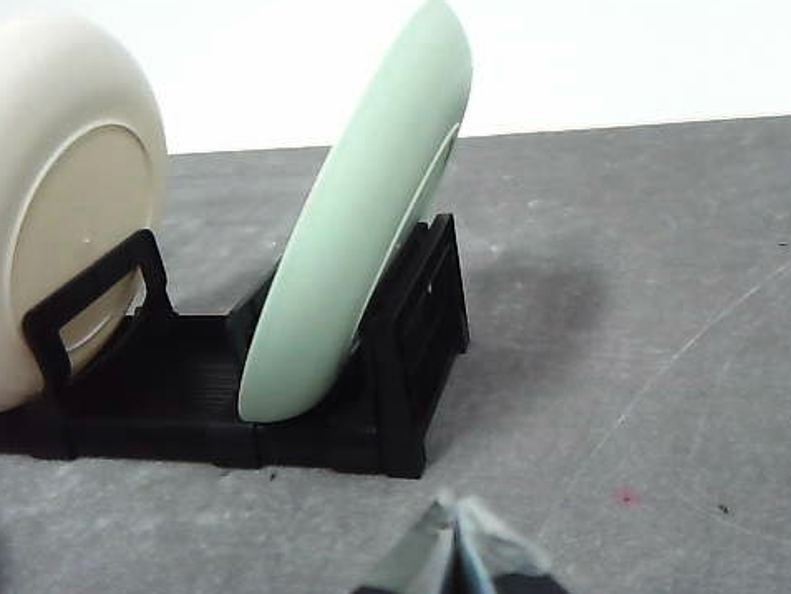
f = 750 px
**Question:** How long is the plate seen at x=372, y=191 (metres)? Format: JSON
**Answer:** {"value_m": 0.173}

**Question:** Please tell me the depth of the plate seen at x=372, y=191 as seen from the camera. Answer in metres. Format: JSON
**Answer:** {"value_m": 0.250}

